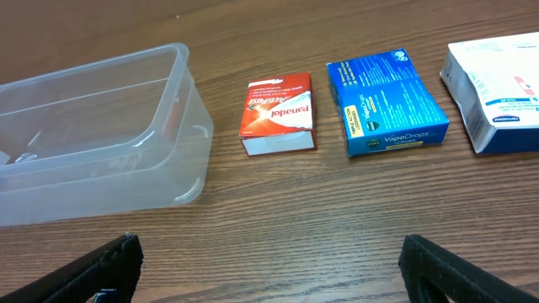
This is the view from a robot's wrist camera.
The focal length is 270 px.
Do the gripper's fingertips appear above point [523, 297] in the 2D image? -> yes
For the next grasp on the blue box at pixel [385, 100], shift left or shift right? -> right
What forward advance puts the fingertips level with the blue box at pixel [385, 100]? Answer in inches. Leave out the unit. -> 6.5
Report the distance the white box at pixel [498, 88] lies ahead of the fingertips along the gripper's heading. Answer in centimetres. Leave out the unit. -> 13.8
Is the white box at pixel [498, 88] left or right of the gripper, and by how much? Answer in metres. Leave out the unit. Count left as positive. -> -0.177
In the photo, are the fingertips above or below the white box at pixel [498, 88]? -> below
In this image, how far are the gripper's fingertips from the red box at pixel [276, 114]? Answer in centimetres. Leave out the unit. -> 18.8
